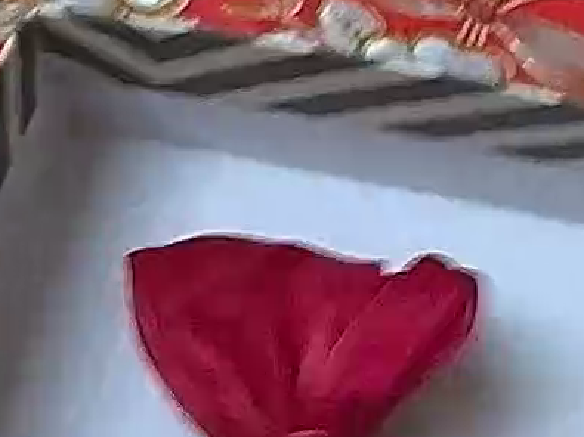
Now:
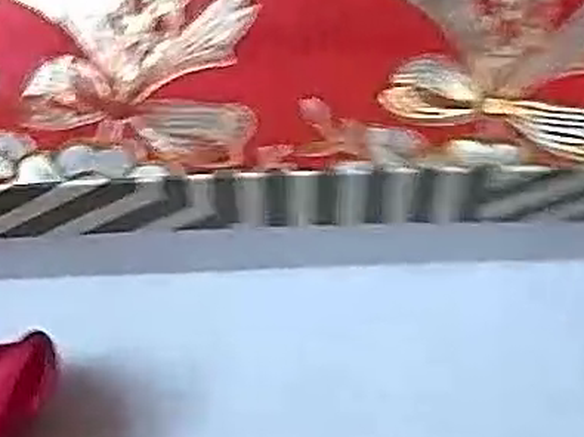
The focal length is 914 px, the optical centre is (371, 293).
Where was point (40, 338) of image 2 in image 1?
[447, 269]
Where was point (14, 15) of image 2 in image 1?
out of view
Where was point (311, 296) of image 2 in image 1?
out of view
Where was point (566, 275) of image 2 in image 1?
out of view
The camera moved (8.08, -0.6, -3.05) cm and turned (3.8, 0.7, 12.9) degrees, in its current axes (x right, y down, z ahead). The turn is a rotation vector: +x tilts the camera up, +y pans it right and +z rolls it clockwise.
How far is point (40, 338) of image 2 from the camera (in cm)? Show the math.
Match in image 1: (447, 269)
Lens distortion: too large to triangulate
Depth ≈ 17.9 cm
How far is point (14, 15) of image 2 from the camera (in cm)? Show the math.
Match in image 1: out of view, so can't triangulate
Depth ≈ 24.6 cm
